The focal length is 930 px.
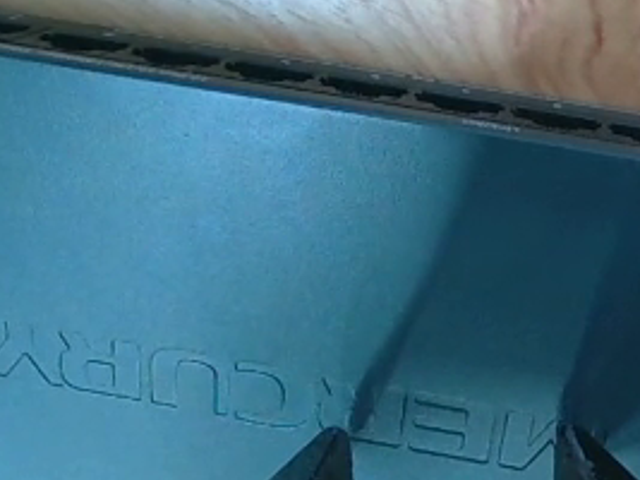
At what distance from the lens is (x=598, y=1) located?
0.14 m

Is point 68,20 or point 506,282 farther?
point 68,20

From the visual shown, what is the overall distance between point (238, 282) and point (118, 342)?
2.4 cm

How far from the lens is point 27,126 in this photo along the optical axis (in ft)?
0.47

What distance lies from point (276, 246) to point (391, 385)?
0.03m

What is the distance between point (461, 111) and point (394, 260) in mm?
24

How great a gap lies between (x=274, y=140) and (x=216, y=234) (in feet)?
0.06

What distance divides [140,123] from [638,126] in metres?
0.07

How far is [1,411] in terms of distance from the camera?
16.5cm

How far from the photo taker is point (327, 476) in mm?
121

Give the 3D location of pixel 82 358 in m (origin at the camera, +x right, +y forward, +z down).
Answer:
(-0.038, 0.157, 0.020)

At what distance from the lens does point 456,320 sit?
13.8cm

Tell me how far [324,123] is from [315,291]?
2.6cm

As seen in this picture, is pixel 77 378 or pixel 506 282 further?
pixel 77 378

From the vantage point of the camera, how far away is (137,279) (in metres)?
0.15

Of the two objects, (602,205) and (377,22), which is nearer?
(602,205)

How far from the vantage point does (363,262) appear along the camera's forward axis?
0.14 metres

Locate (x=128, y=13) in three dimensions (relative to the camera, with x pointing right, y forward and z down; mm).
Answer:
(-30, 160, -36)

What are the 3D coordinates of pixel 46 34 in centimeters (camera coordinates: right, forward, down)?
(-4.1, 15.3, -3.1)

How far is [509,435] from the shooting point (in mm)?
144

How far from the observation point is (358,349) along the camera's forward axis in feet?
0.47
